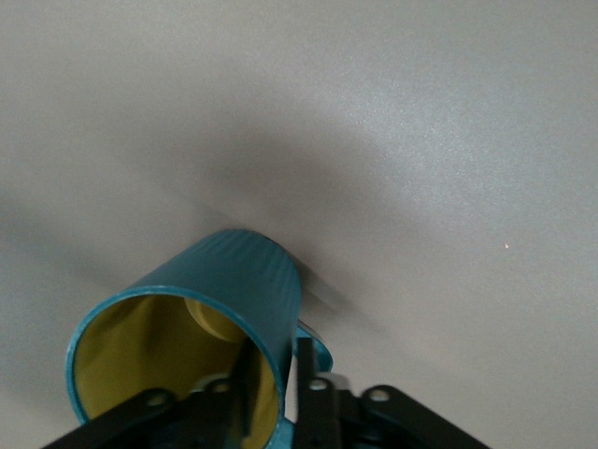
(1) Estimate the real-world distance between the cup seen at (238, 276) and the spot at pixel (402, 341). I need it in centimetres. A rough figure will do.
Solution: 12 cm
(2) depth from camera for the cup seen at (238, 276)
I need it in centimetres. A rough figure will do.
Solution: 15 cm
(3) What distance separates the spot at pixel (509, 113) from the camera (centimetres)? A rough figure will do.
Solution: 18 cm
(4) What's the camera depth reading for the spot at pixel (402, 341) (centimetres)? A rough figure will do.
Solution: 21 cm
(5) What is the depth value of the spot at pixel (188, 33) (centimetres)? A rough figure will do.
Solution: 19 cm
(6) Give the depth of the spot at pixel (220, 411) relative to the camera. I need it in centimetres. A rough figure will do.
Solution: 10 cm
